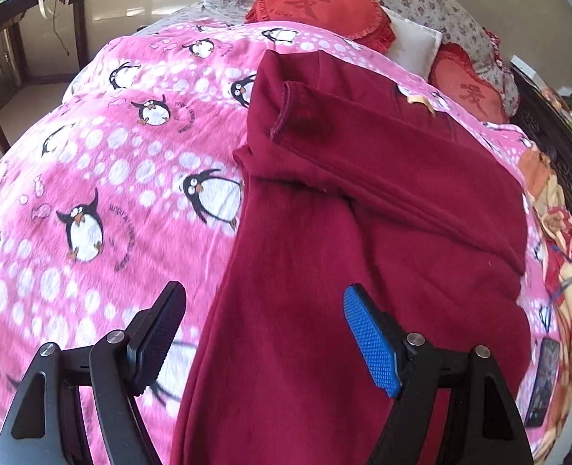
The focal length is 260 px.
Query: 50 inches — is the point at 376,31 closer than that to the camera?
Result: yep
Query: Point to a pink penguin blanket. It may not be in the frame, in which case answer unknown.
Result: 99,184
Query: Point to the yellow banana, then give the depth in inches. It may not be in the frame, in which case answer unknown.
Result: unknown
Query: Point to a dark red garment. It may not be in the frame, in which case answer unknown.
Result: 371,243
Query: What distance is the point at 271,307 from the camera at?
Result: about 6.4 inches
